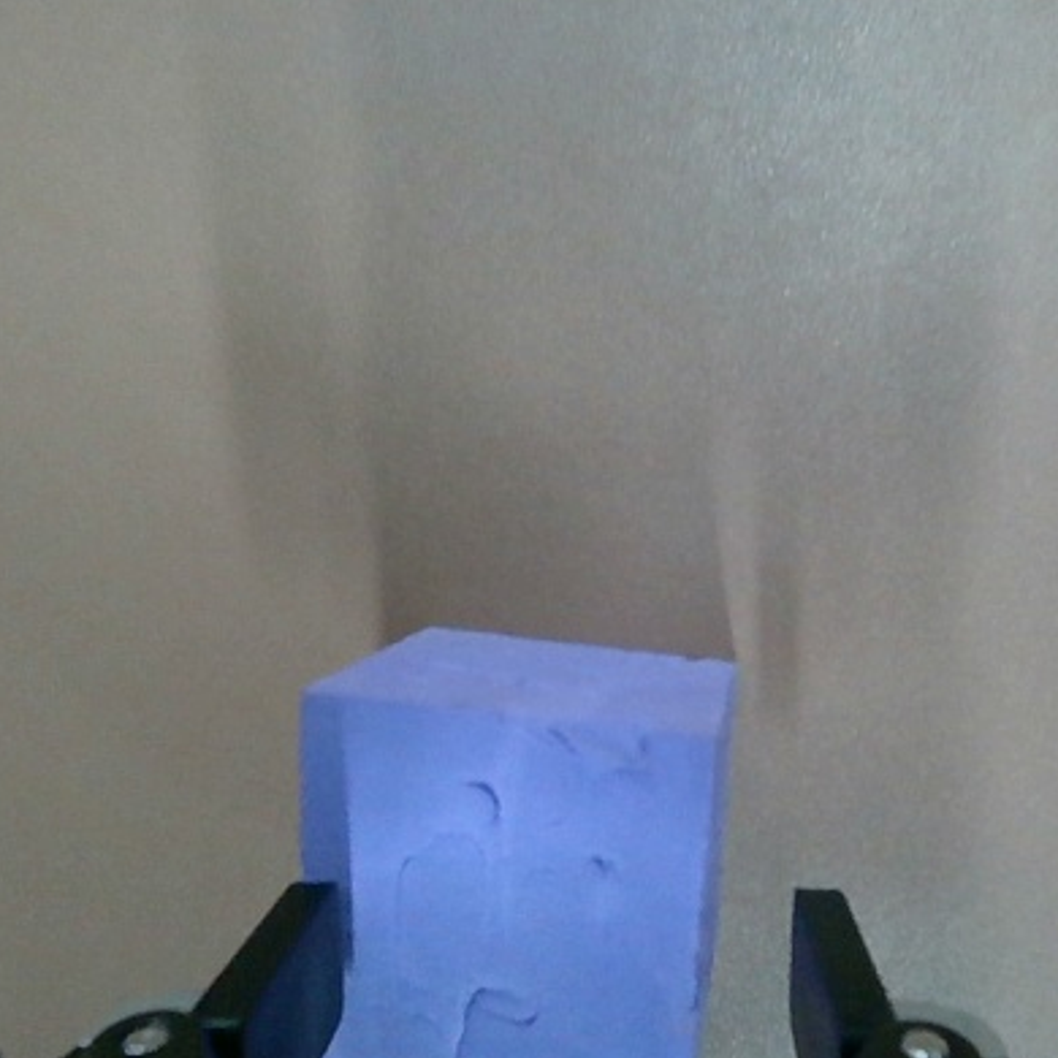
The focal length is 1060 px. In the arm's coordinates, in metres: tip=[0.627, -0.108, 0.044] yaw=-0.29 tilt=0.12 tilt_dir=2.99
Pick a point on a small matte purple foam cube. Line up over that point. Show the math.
Small matte purple foam cube: at (519, 798)
Spot straight below the gripper: (566, 965)
Gap right in the picture ≈ -0.004 m
Gap up in the picture ≈ 0.031 m
Picture right, in the arm's axes = (cos(yaw), sin(yaw)) = (cos(-0.29), sin(-0.29)) = (0.958, -0.286)
Picture up, in the arm's axes = (-sin(yaw), cos(yaw)) = (0.286, 0.958)
Move = gap right × picture right + gap up × picture up = -0.004 × (0.958, -0.286) + 0.031 × (0.286, 0.958) = (0.005, 0.031) m
Goal = tip + move = (0.627, -0.108) + (0.005, 0.031) = (0.632, -0.077) m
Length of the move = √(0.005² + 0.031²) = 0.031 m
Lined up already (within 0.02 m)? 0.031 ≥ 0.02, so no
